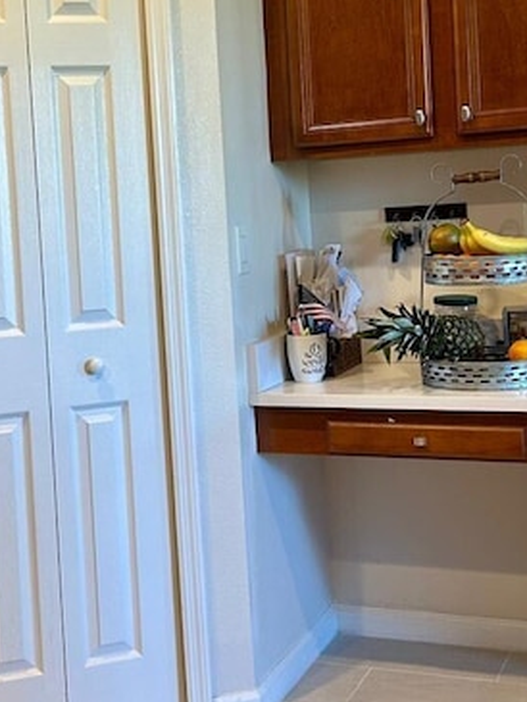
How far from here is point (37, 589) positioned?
9.47 feet

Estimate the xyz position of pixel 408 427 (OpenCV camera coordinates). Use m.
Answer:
(0.35, 0.19, 3.08)

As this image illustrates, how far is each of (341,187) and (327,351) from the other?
1.82ft

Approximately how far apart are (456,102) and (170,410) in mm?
1077

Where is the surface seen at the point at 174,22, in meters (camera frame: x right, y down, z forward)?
(-0.21, -0.79, 2.87)

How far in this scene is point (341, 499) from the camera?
3.77 meters

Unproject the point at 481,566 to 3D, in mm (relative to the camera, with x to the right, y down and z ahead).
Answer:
(618, 613, 3634)

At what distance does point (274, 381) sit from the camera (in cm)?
325

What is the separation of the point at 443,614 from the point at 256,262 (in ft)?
4.03

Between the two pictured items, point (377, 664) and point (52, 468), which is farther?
point (377, 664)

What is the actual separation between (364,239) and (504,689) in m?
1.28

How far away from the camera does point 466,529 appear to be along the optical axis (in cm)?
364

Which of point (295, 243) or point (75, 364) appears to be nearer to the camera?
point (75, 364)

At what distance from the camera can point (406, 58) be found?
3169mm

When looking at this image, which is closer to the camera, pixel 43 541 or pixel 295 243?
pixel 43 541

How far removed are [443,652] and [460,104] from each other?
1.56 m

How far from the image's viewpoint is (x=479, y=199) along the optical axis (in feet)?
11.4

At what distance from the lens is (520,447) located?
299 cm

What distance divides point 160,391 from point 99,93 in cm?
74

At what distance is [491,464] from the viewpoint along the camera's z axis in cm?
359

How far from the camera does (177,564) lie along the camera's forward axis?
3.02 metres
